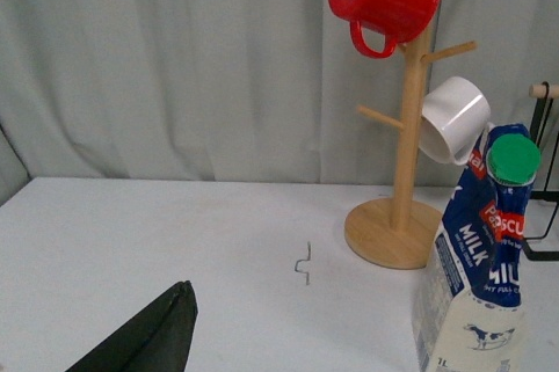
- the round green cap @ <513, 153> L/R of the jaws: right
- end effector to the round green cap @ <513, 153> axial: 177 mm
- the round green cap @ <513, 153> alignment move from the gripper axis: right: 101 mm, down: 53 mm
